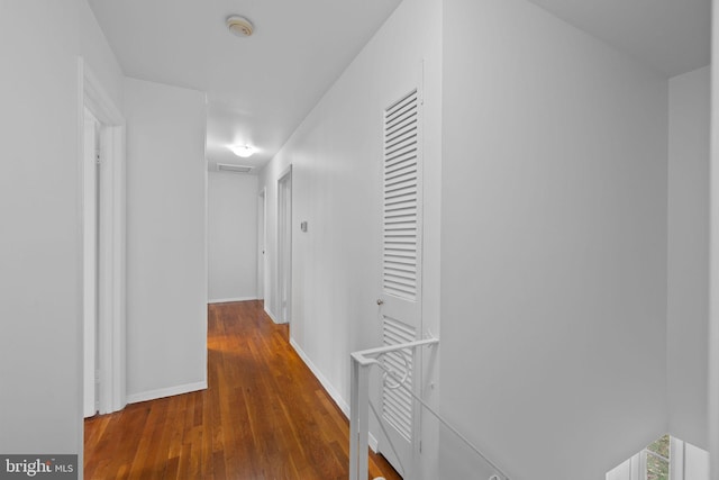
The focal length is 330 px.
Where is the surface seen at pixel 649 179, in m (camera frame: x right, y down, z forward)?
(2.11, -0.44, 2.39)

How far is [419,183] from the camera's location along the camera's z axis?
62.9 inches

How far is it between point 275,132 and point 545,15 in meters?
2.96

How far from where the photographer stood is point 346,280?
8.05ft

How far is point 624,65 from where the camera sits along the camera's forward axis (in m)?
2.21

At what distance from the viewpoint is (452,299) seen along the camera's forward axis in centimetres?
151

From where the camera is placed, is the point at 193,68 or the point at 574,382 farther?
the point at 193,68

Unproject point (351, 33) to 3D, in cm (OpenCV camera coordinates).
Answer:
(-5, -129, 205)

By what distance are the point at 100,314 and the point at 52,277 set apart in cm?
121

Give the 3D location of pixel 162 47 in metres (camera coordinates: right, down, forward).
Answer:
(-1.32, -1.29, 2.20)

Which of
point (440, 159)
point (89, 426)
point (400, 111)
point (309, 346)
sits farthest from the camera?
point (309, 346)

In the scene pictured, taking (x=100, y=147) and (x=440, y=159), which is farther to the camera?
(x=100, y=147)

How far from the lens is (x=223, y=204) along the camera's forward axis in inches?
250

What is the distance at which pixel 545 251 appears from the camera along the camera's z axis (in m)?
1.83

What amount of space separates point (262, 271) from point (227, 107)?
3.68 metres

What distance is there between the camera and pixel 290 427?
87.4 inches

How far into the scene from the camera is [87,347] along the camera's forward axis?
7.62 feet

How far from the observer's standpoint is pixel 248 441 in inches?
81.5

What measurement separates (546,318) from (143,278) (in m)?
2.89

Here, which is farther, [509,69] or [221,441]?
[221,441]

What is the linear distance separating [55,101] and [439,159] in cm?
167

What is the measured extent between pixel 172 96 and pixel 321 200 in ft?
4.93

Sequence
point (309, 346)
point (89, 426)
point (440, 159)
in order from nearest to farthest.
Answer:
point (440, 159), point (89, 426), point (309, 346)
